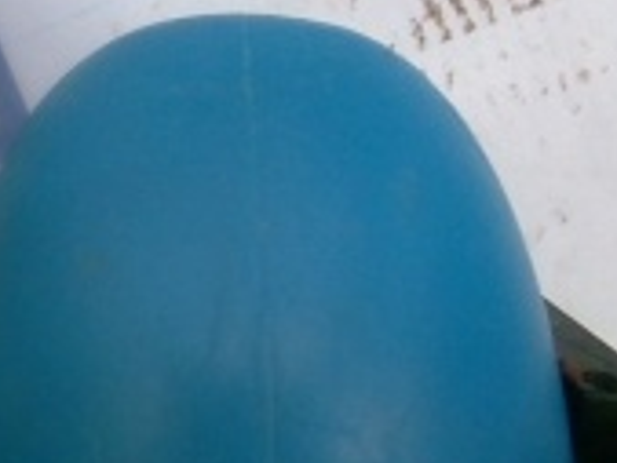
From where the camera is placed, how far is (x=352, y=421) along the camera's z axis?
0.066m

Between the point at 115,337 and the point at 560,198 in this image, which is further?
the point at 560,198

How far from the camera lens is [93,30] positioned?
0.376 metres

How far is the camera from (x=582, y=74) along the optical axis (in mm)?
422

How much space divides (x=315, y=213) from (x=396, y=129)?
16 mm

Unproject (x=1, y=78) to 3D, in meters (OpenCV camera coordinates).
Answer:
(-0.137, -0.070, 0.338)

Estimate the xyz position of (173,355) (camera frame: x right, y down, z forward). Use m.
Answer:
(-0.011, 0.010, 0.066)

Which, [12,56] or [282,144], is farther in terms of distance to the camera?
[12,56]

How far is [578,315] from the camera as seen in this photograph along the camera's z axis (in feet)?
1.440

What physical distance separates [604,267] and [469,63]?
0.124 m

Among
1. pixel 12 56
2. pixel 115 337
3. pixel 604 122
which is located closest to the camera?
pixel 115 337

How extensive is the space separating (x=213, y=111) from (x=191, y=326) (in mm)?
24

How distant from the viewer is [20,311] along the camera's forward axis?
0.069m

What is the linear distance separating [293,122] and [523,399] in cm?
3.3

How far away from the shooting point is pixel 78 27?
0.375 meters

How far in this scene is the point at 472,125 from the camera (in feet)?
1.364

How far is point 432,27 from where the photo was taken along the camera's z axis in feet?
1.327

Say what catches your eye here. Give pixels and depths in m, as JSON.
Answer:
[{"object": "bottle", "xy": [246, 344], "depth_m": 0.067}]
